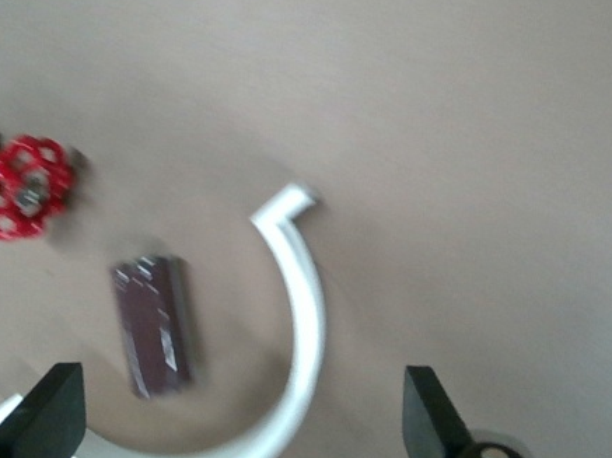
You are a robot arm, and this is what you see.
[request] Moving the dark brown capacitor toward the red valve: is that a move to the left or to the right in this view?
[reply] left
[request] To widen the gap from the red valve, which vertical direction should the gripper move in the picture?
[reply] down
